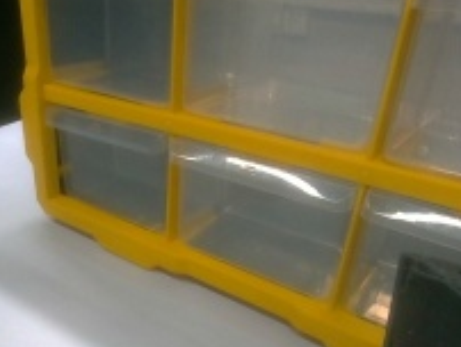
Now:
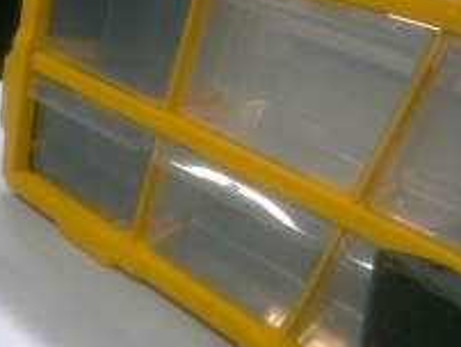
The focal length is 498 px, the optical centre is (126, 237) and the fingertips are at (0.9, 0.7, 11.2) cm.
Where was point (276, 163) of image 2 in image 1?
[286, 137]
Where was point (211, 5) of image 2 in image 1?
[194, 2]
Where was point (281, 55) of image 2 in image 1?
[275, 32]
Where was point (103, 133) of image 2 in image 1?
[121, 145]
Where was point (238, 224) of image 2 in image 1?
[268, 205]
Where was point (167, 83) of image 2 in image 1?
[169, 84]
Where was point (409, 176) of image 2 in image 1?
[428, 120]
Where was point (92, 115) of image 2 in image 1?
[106, 130]
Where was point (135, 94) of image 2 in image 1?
[141, 102]
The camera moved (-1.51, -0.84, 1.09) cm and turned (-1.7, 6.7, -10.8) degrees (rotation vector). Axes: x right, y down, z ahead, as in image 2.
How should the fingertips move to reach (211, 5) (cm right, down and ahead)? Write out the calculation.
In image 1: (194, 2)
Lens distortion: small
With the camera's turn undone = (194, 2) rotated by (1.7, -6.7, 10.8) degrees = (180, -1)
Parallax in x = 180 − 211 = -31 px
Pixels from centre = 180 − 126 = 54 px
Depth = (focal length × move right − pixels from centre × move ahead) ÷ parallax = (498 × (-1.51) − 54 × 1.09) ÷ (-31) = (-751.98 − 58.86) ÷ (-31) = -810.84 ÷ (-31) = 26.2 cm
Right of the camera = (x − centre x) × depth ÷ focal length = (211 − 126) × 26.2 ÷ 498 = 4.5 cm
Down from the camera = (y − centre y) × depth ÷ focal length = (5 − 237) × 26.2 ÷ 498 = -12.2 cm
Offset = (right, down, depth) − fingertips = (4.5, -12.2, 26.2) − (0.9, 0.7, 11.2) = (3.6, -12.9, 15.0) cm
Between the fingers? no
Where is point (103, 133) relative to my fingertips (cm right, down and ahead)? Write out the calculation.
In image 1: (121, 145)
Lens distortion: small
With the camera's turn undone = (121, 145) rotated by (1.7, -6.7, 10.8) degrees = (82, 124)
Parallax in x = 82 − 103 = -21 px
Pixels from centre = 82 − 126 = -44 px
Depth = (focal length × move right − pixels from centre × move ahead) ÷ parallax = (498 × (-1.51) − (-44) × 1.09) ÷ (-21) = (-751.98 − (-47.96)) ÷ (-21) = -704.02 ÷ (-21) = 33.5 cm
Right of the camera = (x − centre x) × depth ÷ focal length = (103 − 126) × 33.5 ÷ 498 = -1.5 cm
Down from the camera = (y − centre y) × depth ÷ focal length = (133 − 237) × 33.5 ÷ 498 = -7.0 cm
Offset = (right, down, depth) − fingertips = (-1.5, -7.0, 33.5) − (0.9, 0.7, 11.2) = (-2.4, -7.7, 22.3) cm
Between the fingers? no
